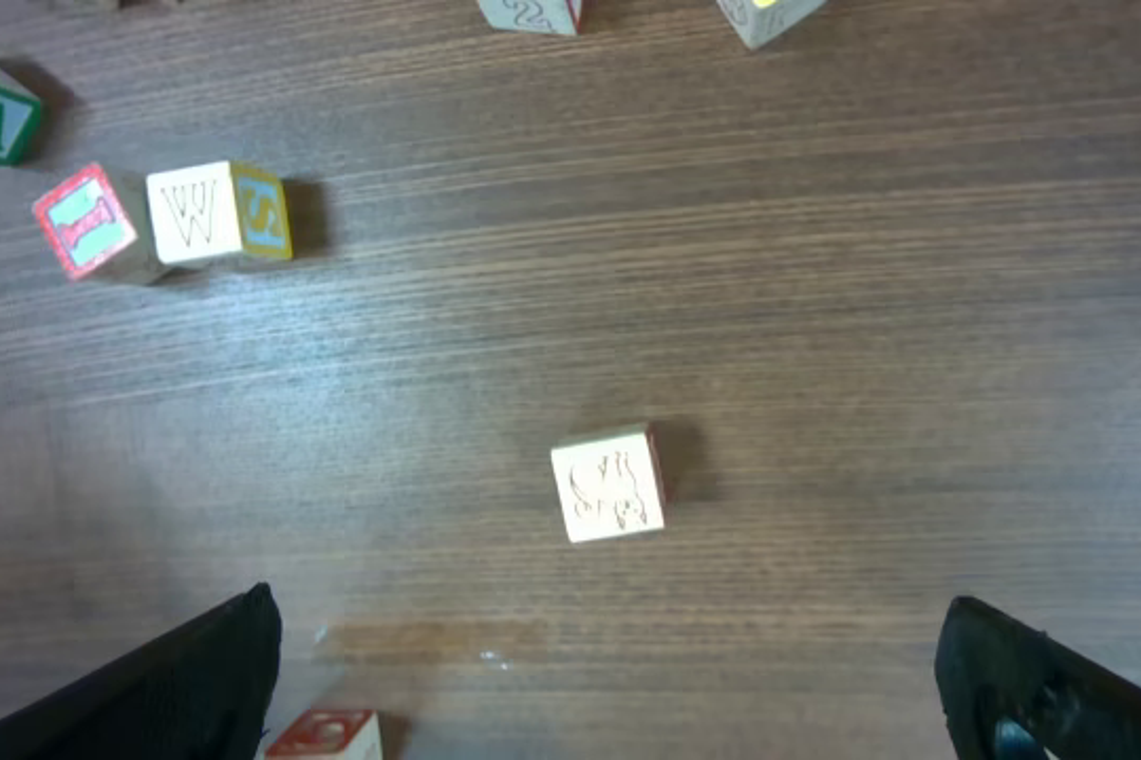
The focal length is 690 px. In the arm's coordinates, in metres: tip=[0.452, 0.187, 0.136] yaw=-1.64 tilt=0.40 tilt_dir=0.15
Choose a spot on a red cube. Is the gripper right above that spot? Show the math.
Red cube: at (85, 222)
Spot straight below the gripper: (644, 479)
Error right in the picture ≈ -0.187 m
Error up in the picture ≈ 0.080 m
Picture right, in the arm's axes = (cos(yaw), sin(yaw)) = (cos(-1.64), sin(-1.64)) = (-0.069, -0.998)
Picture up, in the arm's axes = (-sin(yaw), cos(yaw)) = (0.998, -0.069)
Move = error right × picture right + error up × picture up = -0.187 × (-0.069, -0.998) + 0.080 × (0.998, -0.069) = (0.093, 0.181) m
New position = tip + move = (0.452, 0.187) + (0.093, 0.181) = (0.545, 0.368) m
Distance to move = √(0.093² + 0.181²) = 0.203 m
Lined up (within 0.02 m)? 0.203 ≥ 0.02, so no
